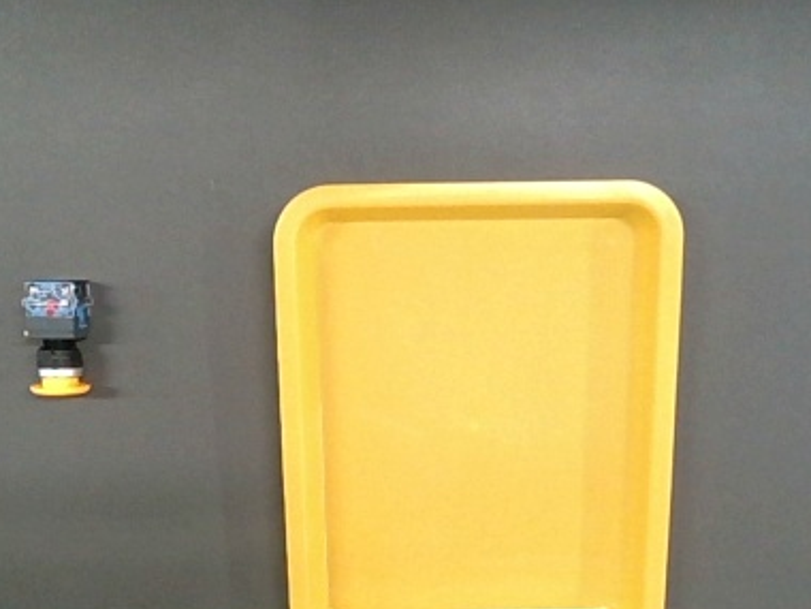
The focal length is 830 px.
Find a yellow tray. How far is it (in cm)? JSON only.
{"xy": [479, 334], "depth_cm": 57.5}
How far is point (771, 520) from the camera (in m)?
0.601
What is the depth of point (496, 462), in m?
0.593
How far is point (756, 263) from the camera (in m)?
0.566
